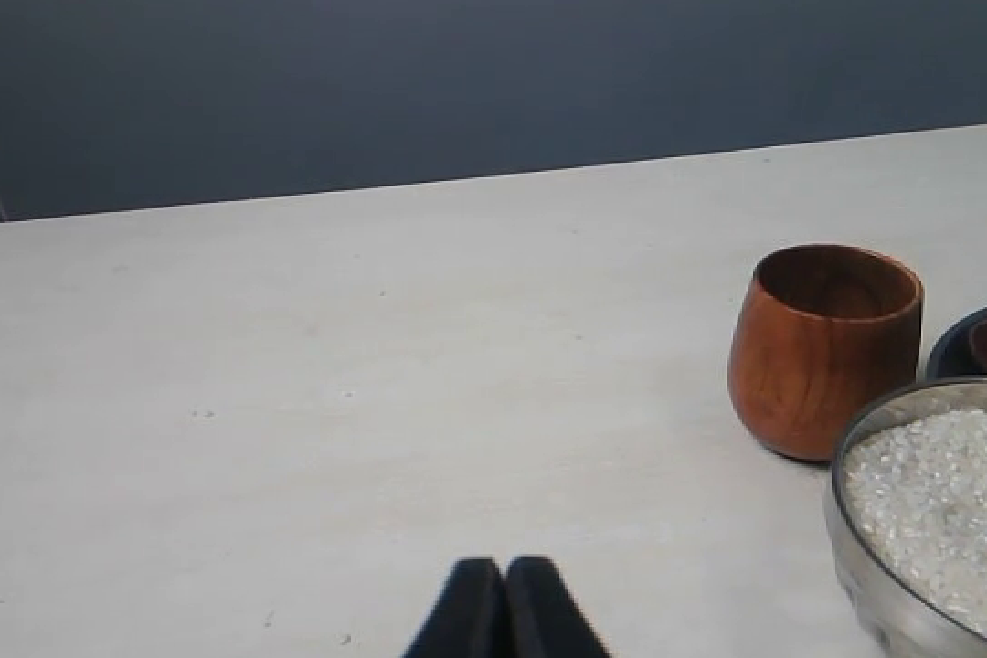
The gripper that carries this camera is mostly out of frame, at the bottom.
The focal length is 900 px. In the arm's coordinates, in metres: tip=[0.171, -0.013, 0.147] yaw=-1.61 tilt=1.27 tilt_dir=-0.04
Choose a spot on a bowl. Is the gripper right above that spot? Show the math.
Bowl: pixel (934, 636)
Going straight down, the gripper lands: below the picture
Error right in the picture ≈ 0.119 m
Error up in the picture ≈ 0.081 m
Picture right, in the arm's axes = (cos(yaw), sin(yaw)) = (cos(-1.61), sin(-1.61)) = (-0.039, -0.999)
Picture up, in the arm's axes = (-sin(yaw), cos(yaw)) = (0.999, -0.039)
Move = error right × picture right + error up × picture up = 0.119 × (-0.039, -0.999) + 0.081 × (0.999, -0.039) = (0.076, -0.122) m
Target = tip + move = (0.171, -0.013) + (0.076, -0.122) = (0.247, -0.135) m
Distance to move = √(0.076² + (-0.122)²) = 0.144 m
Lined up (within 0.02 m)? 0.144 ≥ 0.02, so no
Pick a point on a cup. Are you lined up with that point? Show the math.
Cup: pixel (823, 348)
Going straight down, the gripper lands: below the picture
Error right in the picture ≈ 0.127 m
Error up in the picture ≈ 0.214 m
Picture right, in the arm's axes = (cos(yaw), sin(yaw)) = (cos(-1.61), sin(-1.61)) = (-0.039, -0.999)
Picture up, in the arm's axes = (-sin(yaw), cos(yaw)) = (0.999, -0.039)
Move = error right × picture right + error up × picture up = 0.127 × (-0.039, -0.999) + 0.214 × (0.999, -0.039) = (0.209, -0.135) m
Target = tip + move = (0.171, -0.013) + (0.209, -0.135) = (0.380, -0.148) m
Distance to move = √(0.209² + (-0.135)²) = 0.249 m
Lined up (within 0.02 m)? 0.249 ≥ 0.02, so no
